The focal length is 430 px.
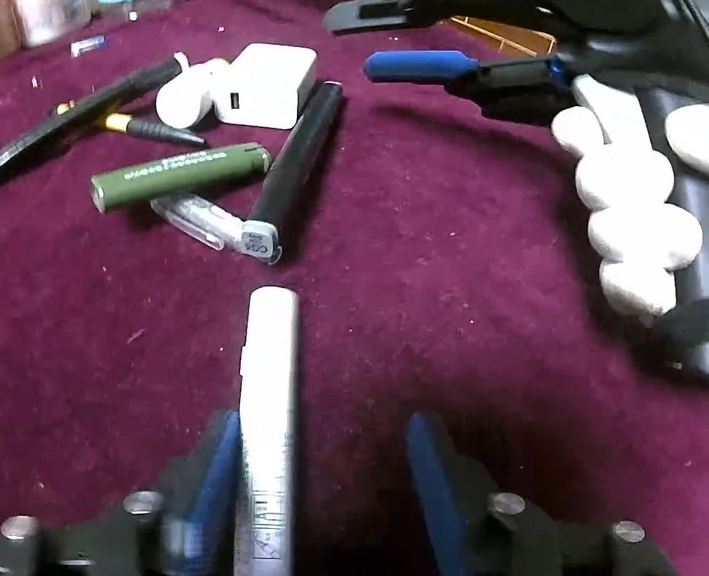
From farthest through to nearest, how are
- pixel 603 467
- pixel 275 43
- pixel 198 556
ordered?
1. pixel 275 43
2. pixel 603 467
3. pixel 198 556

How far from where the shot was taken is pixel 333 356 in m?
0.150

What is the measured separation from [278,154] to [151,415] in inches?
5.14

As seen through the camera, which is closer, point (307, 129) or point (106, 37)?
point (307, 129)

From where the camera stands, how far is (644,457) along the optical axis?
139 millimetres

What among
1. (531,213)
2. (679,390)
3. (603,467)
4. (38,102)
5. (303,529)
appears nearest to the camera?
(303,529)

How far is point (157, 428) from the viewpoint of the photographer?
12.5cm

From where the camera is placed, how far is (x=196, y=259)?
0.168 metres

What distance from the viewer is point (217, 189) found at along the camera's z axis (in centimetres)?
19.3

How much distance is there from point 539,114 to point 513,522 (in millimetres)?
200

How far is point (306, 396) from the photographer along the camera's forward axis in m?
0.140

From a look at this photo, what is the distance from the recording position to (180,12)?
35.3cm

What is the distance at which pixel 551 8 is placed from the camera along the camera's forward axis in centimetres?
12.2

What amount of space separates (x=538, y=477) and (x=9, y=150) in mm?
302

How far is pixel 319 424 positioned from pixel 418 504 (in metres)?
0.041

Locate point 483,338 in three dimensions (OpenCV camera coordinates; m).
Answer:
(0.051, 0.019, 0.163)

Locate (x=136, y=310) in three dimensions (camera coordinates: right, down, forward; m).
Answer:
(-0.084, 0.008, 0.151)

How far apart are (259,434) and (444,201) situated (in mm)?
145

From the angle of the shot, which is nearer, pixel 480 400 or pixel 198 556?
pixel 198 556

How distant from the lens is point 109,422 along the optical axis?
0.403ft

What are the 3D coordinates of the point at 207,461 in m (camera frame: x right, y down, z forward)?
(-0.033, 0.039, 0.087)

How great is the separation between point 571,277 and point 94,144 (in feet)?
0.890
